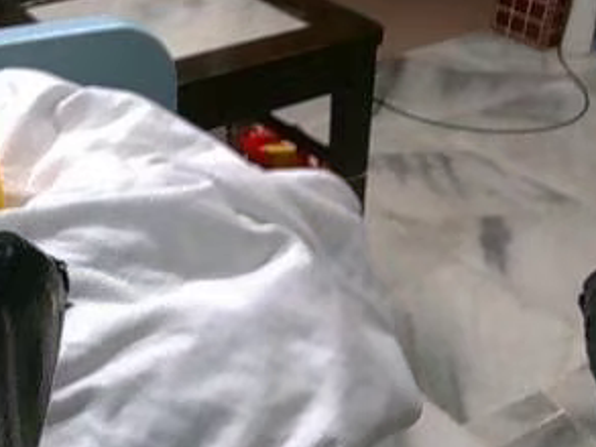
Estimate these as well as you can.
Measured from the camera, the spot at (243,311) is 24.9 centimetres away.
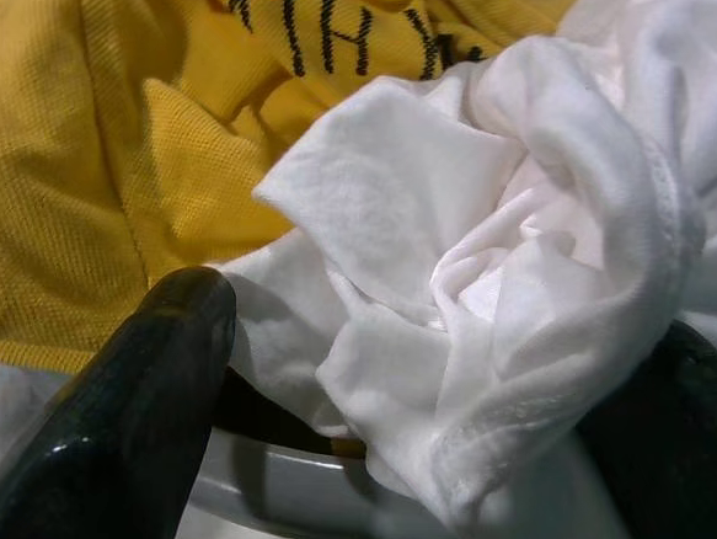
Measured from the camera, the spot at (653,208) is 6.0 centimetres away.
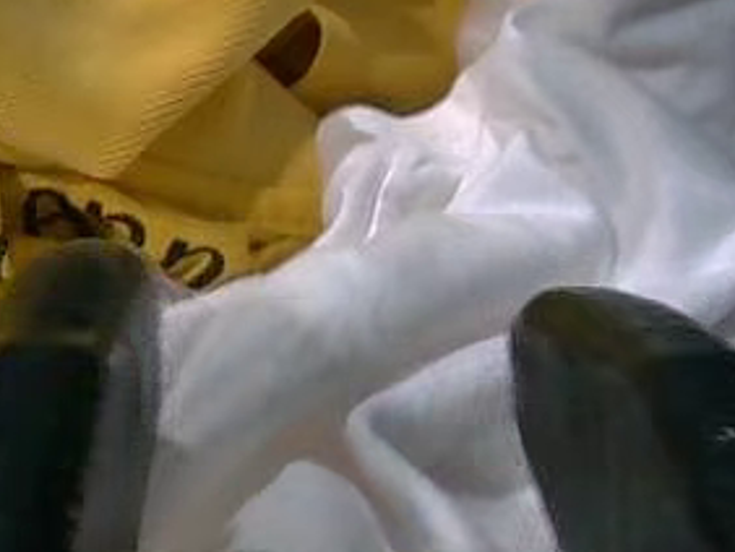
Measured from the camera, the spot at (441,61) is 22.8 centimetres away.
